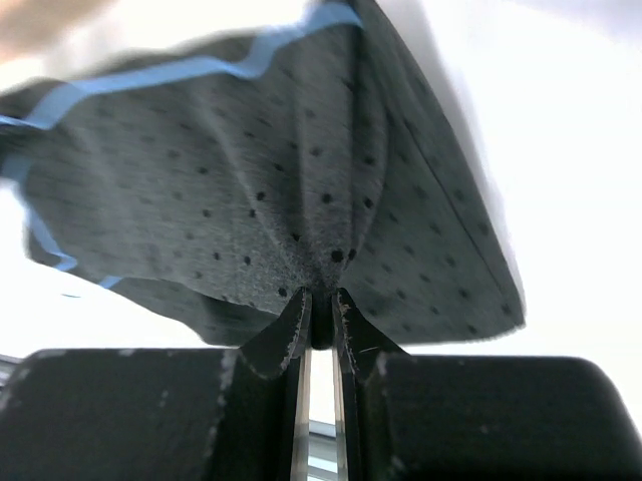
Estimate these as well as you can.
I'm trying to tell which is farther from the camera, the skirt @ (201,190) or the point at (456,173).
the skirt @ (201,190)
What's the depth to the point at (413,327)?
around 9.7 inches
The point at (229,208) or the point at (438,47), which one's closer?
the point at (438,47)
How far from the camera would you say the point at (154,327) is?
around 14.8 inches
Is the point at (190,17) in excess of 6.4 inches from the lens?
yes
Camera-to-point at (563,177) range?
around 8.1 inches
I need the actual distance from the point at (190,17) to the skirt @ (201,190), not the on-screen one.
around 5.5 inches
